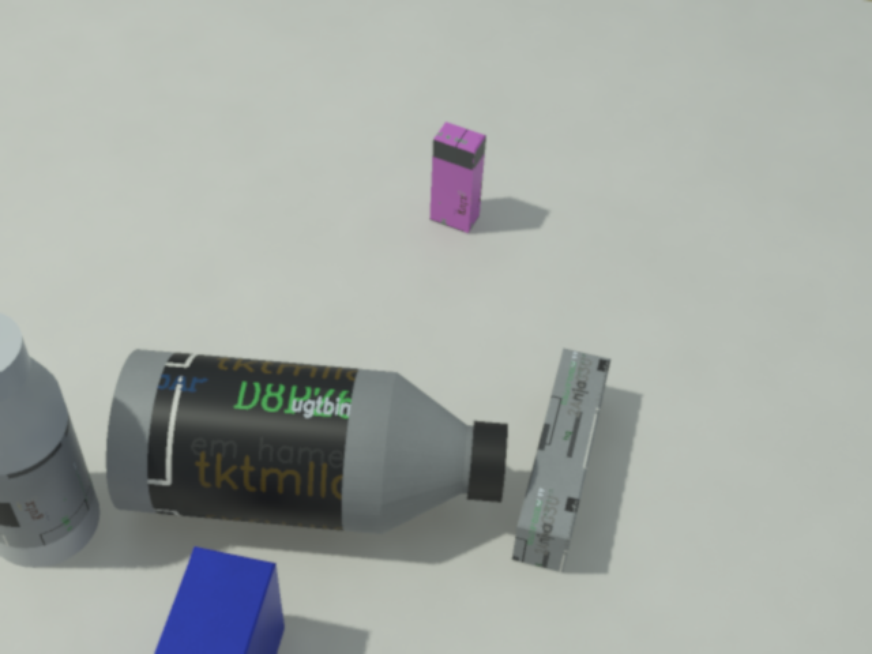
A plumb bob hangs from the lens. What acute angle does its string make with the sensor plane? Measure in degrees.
about 50 degrees
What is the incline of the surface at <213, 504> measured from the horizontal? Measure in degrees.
about 88 degrees
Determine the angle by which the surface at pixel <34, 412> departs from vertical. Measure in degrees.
about 21 degrees
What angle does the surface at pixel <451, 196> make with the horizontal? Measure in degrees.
about 90 degrees
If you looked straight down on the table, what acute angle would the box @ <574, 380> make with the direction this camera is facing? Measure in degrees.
about 13 degrees
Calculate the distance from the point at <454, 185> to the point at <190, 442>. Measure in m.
about 0.191 metres
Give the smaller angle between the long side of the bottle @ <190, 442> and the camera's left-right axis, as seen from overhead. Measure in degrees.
about 5 degrees
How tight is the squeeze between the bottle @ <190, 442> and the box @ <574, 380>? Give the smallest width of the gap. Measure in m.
about 0.008 metres
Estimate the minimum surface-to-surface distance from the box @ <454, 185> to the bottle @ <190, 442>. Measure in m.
about 0.119 metres
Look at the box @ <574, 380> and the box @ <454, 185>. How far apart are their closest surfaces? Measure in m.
about 0.096 metres
